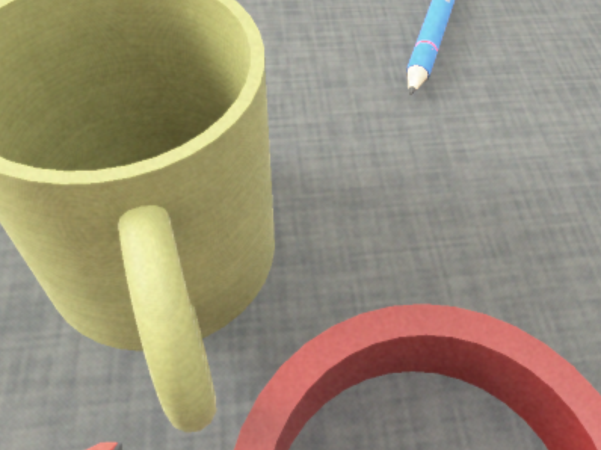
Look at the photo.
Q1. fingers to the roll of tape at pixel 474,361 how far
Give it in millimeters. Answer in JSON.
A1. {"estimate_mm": 62}

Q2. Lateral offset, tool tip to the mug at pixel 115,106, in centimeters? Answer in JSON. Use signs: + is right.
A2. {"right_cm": -8}

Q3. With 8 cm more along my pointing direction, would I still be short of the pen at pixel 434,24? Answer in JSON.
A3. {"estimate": true}

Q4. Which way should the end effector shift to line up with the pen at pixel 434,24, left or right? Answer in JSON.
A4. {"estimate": "right"}

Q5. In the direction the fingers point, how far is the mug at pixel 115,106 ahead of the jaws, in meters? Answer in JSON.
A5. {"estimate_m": 0.09}

